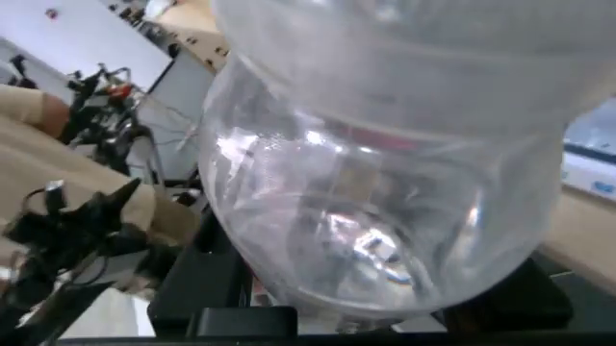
The 3D distance between point (588, 164) and point (582, 152) comes to 1.6 cm.
From the lens, point (588, 164) is about 32.4 cm away.
The z-distance from the camera to point (575, 263) is 34.3 cm.
The distance from the camera to point (573, 136) comes out to 34.7 cm.
Looking through the camera, point (578, 176) is about 32.9 cm away.
